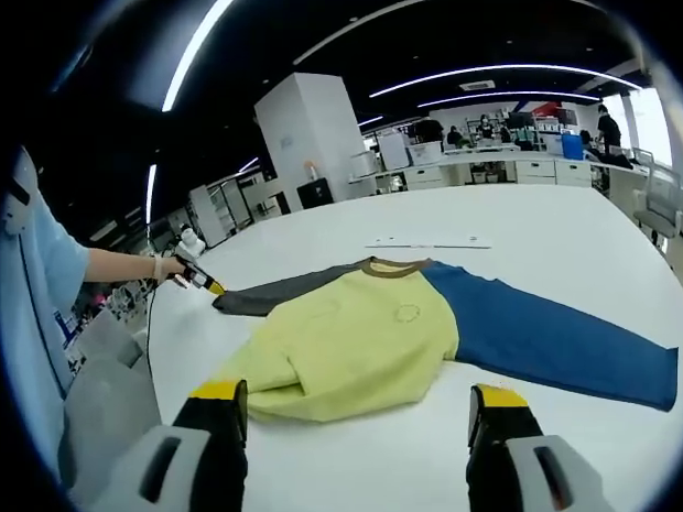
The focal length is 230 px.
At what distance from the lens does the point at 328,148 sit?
2730 millimetres

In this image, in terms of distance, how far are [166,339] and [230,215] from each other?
6.06 m

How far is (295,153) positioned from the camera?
290.6 cm

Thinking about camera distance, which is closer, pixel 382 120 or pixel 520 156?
pixel 520 156

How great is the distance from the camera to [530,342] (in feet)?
0.56

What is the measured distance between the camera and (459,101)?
4404mm

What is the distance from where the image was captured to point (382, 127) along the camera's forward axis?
5.18 metres

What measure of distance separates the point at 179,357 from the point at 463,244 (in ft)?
2.10

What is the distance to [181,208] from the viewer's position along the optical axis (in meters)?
5.09

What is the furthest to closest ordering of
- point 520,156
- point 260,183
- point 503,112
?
1. point 260,183
2. point 503,112
3. point 520,156

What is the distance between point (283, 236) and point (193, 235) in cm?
50.8

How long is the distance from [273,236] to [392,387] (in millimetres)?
1004

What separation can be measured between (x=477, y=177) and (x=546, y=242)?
4.32 metres

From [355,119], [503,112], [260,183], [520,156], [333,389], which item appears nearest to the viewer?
[333,389]

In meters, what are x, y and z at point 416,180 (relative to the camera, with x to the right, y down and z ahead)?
(0.746, -0.778, 2.171)

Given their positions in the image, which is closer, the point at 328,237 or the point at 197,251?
the point at 197,251

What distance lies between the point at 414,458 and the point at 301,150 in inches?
125.25

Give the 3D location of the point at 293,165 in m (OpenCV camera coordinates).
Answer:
(-0.672, -1.262, 3.019)

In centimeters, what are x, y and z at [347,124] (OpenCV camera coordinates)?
(6.1, -189.3, 296.5)

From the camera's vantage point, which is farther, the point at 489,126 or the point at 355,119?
the point at 489,126

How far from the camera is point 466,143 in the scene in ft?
13.53

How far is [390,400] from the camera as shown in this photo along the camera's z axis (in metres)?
0.18

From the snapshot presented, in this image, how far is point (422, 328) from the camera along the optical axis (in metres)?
0.25
